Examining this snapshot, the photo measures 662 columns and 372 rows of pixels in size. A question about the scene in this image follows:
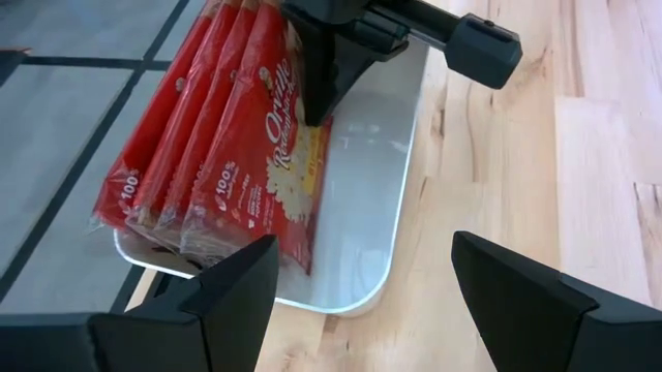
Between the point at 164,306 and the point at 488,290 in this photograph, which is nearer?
the point at 164,306

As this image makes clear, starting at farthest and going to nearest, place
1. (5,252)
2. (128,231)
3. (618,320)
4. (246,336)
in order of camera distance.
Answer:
(5,252) → (128,231) → (246,336) → (618,320)

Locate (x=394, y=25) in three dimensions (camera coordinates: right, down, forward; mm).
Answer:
(33, -89, 180)

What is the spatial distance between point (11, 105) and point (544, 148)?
2385 millimetres

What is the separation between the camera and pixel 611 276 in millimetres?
188

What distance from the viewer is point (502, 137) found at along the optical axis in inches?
9.62

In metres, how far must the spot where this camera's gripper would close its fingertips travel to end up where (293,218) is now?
0.090

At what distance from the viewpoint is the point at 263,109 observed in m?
0.175

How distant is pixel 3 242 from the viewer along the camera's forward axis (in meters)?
1.297

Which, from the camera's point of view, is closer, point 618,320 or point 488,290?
point 618,320

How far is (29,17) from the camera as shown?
2134 millimetres

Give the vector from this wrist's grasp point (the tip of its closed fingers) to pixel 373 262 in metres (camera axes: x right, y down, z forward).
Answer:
(0.015, 0.028, 0.103)

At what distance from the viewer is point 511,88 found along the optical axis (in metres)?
0.264

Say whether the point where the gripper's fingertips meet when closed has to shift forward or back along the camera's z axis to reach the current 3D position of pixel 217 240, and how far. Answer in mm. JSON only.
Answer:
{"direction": "forward", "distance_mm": 35}

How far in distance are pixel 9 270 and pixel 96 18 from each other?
1564mm

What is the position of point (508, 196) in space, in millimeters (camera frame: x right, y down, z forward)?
(116, 5, 222)

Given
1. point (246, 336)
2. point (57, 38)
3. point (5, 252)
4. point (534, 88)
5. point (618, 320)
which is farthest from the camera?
point (57, 38)

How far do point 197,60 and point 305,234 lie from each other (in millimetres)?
115

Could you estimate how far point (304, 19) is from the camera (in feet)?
0.629

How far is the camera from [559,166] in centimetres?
22.6

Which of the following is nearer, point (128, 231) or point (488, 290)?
point (488, 290)

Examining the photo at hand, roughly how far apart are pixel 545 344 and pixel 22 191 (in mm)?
1927

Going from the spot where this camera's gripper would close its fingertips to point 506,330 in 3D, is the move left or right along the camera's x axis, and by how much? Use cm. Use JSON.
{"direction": "right", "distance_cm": 3.1}

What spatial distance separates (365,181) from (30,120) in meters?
2.093

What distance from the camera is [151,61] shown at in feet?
5.561

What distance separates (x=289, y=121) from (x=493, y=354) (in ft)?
0.527

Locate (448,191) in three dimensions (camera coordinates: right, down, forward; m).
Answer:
(0.079, 0.002, 0.231)
